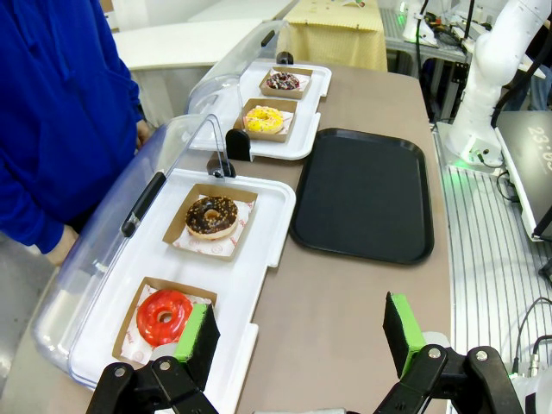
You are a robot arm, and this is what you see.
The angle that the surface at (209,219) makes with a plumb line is 86 deg.
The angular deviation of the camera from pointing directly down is 41 deg.
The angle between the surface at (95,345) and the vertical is 89 deg.
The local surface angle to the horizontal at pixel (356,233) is 0 deg.
